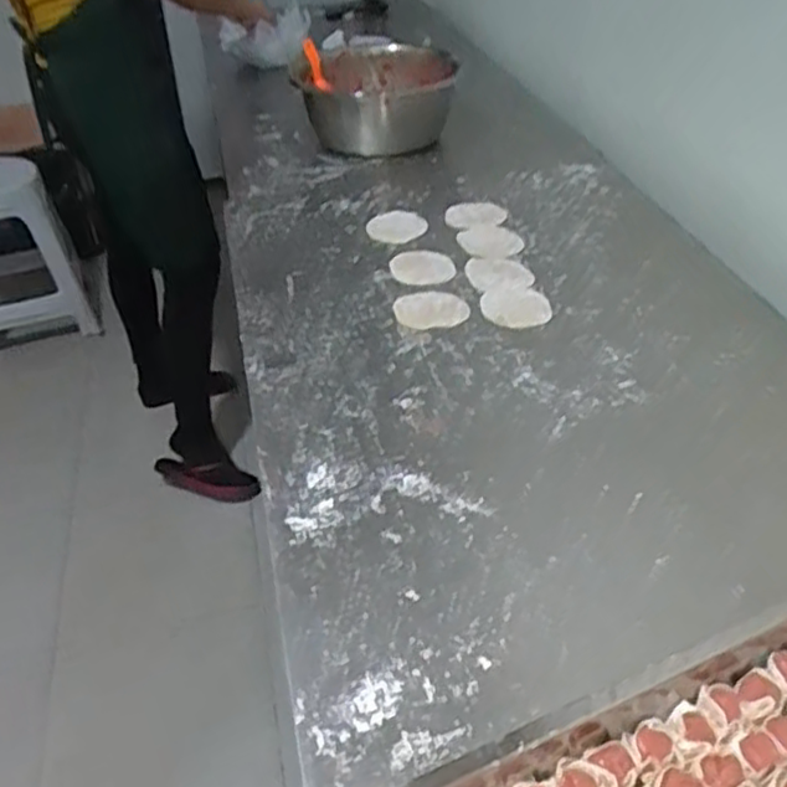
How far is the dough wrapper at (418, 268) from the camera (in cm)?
100.5
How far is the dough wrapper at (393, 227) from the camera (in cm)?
108.0
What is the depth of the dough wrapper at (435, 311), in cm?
93.9
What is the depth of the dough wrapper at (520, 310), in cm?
93.2
